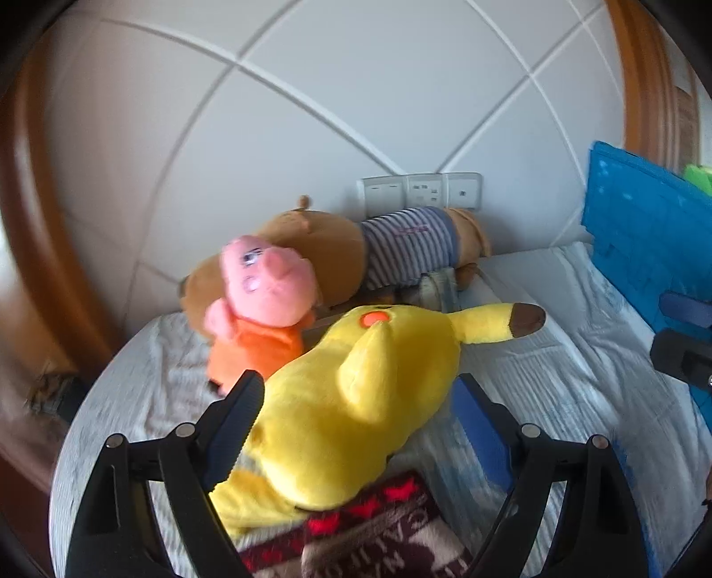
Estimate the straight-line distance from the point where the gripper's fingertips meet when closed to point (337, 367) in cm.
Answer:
6.2

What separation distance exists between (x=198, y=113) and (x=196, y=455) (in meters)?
0.48

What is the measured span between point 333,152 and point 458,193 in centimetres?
25.7

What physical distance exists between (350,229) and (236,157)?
23.7 cm

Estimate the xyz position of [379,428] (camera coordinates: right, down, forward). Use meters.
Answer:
(0.017, 0.088, 0.174)

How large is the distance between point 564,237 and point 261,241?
0.81 metres

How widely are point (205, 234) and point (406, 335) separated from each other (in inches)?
16.60

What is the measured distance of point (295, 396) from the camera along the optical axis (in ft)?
0.57

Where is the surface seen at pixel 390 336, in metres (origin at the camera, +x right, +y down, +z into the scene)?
(0.024, 0.023, 0.181)

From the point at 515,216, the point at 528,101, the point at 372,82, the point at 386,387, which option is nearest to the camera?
the point at 386,387

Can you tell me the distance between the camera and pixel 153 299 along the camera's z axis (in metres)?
0.48

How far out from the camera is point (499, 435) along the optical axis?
0.07 m

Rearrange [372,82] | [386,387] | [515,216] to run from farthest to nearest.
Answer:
[515,216]
[372,82]
[386,387]

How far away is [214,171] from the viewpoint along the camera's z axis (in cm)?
38.3

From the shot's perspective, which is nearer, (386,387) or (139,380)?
(386,387)

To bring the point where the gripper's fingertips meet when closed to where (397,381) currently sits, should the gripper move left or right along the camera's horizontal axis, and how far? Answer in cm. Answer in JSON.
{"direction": "right", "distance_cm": 3.0}

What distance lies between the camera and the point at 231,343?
0.27m

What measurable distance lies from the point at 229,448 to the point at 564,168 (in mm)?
820

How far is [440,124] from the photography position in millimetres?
410

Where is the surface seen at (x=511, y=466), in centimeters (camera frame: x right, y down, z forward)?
(4.7, 5.0, 6.1)

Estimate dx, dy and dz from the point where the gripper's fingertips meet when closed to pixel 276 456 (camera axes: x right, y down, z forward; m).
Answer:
(-0.051, 0.066, 0.021)

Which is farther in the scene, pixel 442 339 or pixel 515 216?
pixel 515 216

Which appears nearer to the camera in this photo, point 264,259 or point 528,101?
point 264,259

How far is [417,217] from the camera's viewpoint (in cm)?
40.1

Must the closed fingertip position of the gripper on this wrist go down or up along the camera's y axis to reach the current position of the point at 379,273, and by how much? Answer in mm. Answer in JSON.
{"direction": "up", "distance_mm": 75}

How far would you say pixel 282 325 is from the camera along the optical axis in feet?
0.91

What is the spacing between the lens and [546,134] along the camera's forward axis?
1.427 feet
